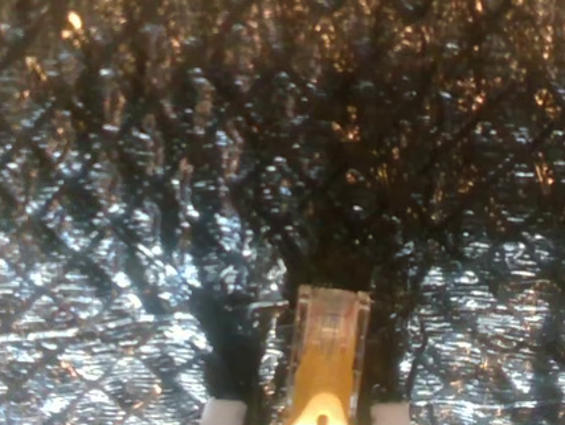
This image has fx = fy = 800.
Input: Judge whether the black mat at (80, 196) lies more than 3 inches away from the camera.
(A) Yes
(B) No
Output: (A) Yes
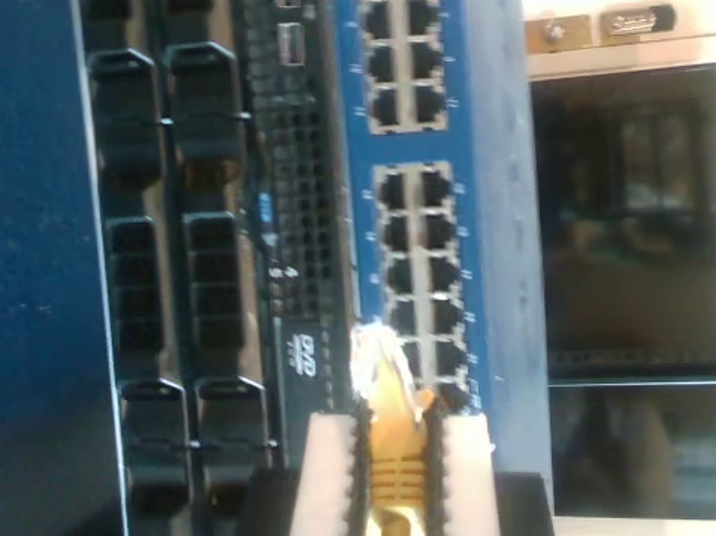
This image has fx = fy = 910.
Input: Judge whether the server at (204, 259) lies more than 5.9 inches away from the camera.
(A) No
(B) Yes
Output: (B) Yes
